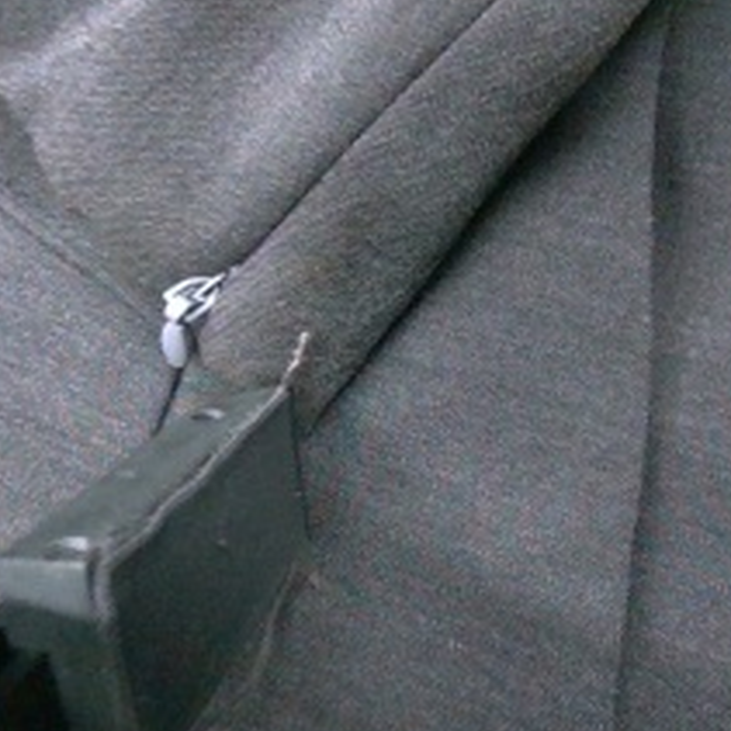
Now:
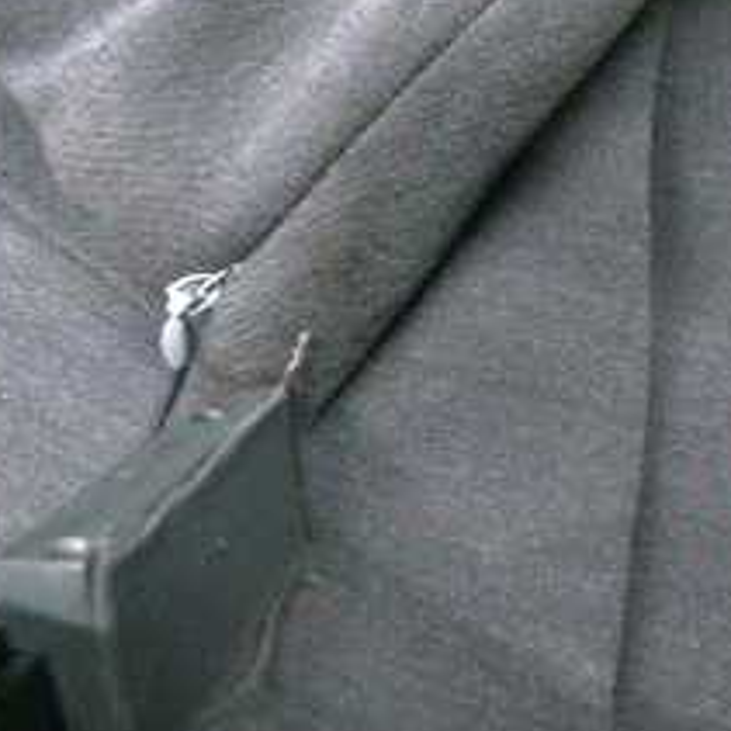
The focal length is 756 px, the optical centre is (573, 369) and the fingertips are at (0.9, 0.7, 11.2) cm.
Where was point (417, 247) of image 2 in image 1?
[279, 504]
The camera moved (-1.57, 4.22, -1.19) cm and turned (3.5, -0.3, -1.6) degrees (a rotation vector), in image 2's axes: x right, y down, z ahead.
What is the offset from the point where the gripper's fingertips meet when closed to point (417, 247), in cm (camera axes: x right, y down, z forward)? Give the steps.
Same point in image 1: (279, 504)
Lens distortion: small
Corrected for the turn = (279, 504) rotated by (-3.5, 0.3, 1.6) degrees = (276, 544)
Disparity in y = 544 - 247 = 297 px
Pixels from centre = 544 - 369 = 175 px
Depth = (focal length * move down - pixels from centre * move ahead) / disparity = (756 * 4.22 - 175 * (-1.19)) / 297 = (3190.32 - (-208.25)) / 297 = 3398.57 / 297 = 11.4 cm
Right of the camera = (x - centre x) * depth / focal length = (417 - 573) * 11.4 / 756 = -2.4 cm
Down from the camera = (y - centre y) * depth / focal length = (247 - 369) * 11.4 / 756 = -1.8 cm
Offset = (right, down, depth) - fingertips = (-2.4, -1.8, 11.4) - (0.9, 0.7, 11.2) = (-3.3, -2.5, 0.2) cm
Between the fingers? no
